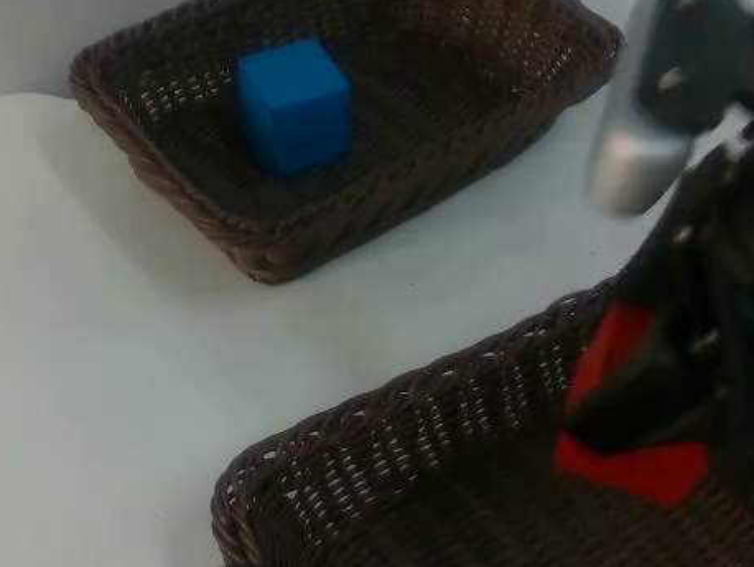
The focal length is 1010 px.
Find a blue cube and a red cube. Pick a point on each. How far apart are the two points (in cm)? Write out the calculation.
Blue cube: pixel (293, 107), depth: about 56.0 cm
Red cube: pixel (632, 452), depth: about 37.2 cm
Offset in the image plane: about 21.2 cm
Depth offset = 56.0 - 37.2 = 18.8 cm
Straight-line distance = sqrt(offset in the image plane^2 + depth offset^2) = sqrt(21.2^2 + 18.8^2) = 28.3 cm
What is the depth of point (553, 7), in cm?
62.2
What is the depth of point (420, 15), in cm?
68.4
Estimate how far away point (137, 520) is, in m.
0.477
